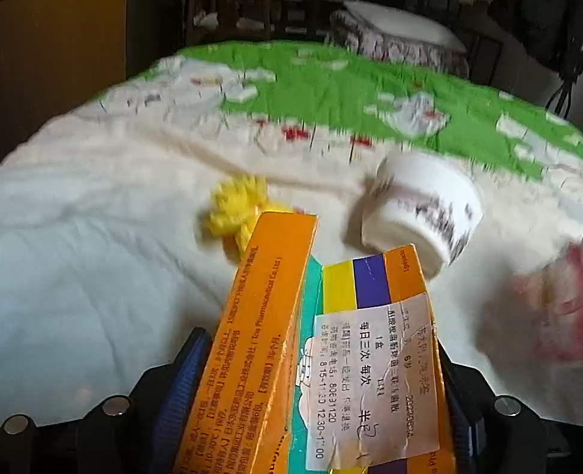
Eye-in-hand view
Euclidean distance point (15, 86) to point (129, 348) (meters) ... 0.878
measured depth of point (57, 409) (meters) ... 0.128
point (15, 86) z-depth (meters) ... 0.653
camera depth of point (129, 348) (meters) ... 0.160
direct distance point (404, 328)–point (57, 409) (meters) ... 0.150
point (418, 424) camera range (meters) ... 0.078
